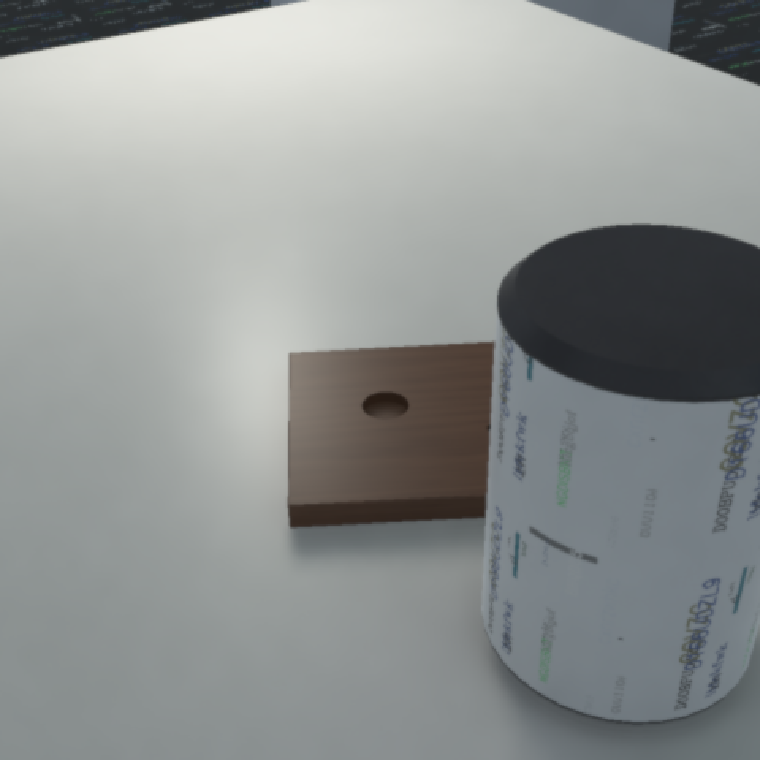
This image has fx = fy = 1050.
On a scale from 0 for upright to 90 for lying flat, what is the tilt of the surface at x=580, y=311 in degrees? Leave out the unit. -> 90
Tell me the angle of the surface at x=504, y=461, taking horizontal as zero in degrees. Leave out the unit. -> 90
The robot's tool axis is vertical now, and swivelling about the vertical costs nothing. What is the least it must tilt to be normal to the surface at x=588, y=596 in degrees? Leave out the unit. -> 90
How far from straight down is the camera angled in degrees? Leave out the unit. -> 55
